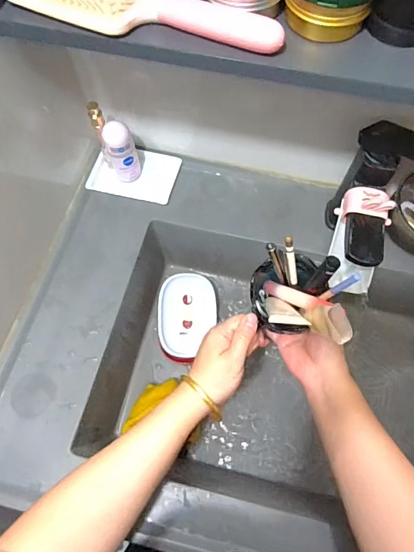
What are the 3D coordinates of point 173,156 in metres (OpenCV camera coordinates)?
(-0.053, -0.191, 0.585)

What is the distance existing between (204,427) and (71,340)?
227mm

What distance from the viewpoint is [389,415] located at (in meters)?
0.576

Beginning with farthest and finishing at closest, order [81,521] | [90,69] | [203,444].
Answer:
[203,444]
[90,69]
[81,521]

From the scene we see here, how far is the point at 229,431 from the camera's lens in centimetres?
55.3

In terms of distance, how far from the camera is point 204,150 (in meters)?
0.595

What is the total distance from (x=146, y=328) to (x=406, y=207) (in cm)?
40.9

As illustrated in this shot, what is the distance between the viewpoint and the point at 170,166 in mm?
576

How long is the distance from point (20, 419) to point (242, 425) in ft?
0.964

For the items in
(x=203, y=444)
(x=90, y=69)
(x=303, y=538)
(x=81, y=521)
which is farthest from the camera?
(x=203, y=444)

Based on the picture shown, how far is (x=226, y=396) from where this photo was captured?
0.374 meters

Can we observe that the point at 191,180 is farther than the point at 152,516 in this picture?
Yes

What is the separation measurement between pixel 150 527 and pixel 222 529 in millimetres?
76

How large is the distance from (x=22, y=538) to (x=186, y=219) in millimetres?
393

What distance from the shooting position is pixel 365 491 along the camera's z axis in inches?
13.29

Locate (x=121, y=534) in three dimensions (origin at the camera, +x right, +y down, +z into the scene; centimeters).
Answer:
(-7.0, 21.2, 32.6)

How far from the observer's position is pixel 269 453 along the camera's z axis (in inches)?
21.54

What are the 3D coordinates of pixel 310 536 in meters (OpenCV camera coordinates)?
(0.109, 0.272, 0.410)

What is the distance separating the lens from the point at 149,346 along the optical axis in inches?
23.42

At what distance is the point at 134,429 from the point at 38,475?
0.156 metres

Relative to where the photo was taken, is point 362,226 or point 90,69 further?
point 90,69

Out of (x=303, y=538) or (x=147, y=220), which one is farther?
(x=147, y=220)

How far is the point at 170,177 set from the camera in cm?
56.9
